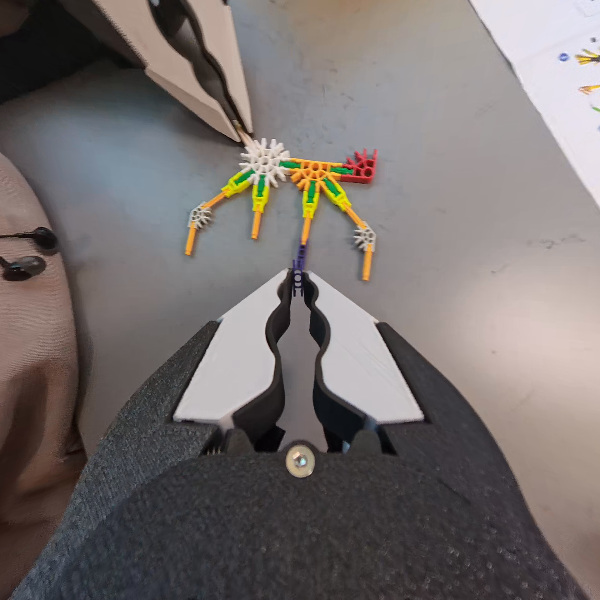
From the camera's viewpoint, the closer of pixel (417, 367) and pixel (302, 76) is pixel (417, 367).
Measured point to point, pixel (154, 101) and pixel (90, 403) are 24 centimeters apart.
Comparing pixel (154, 101) with pixel (329, 432), the object at greater depth is pixel (154, 101).
Pixel (90, 403) lies at roughly 18 centimeters from the camera.
Of pixel (560, 359) and pixel (180, 402), the one farther from the camera is pixel (560, 359).
